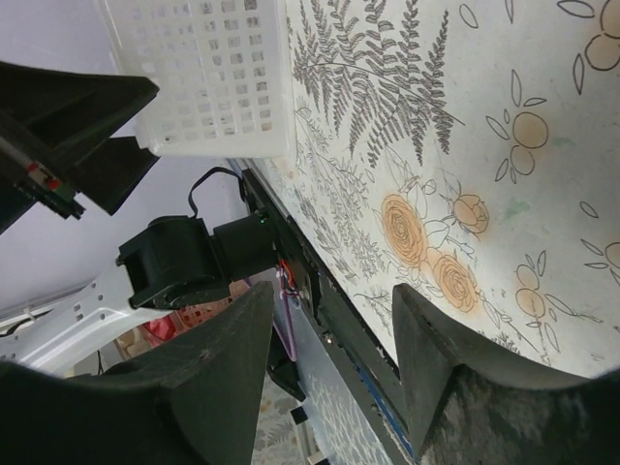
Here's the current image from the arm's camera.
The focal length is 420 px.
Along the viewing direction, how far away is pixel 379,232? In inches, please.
About 9.4 inches from the camera.

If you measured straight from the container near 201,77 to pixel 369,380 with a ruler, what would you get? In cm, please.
About 26.1 centimetres apart.

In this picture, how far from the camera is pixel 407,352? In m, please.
0.116 metres.

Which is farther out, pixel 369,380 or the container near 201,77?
Pixel 369,380 is the more distant one.

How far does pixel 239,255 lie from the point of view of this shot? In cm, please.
43.2 centimetres from the camera.

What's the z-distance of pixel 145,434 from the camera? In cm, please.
Close to 5.5 centimetres.

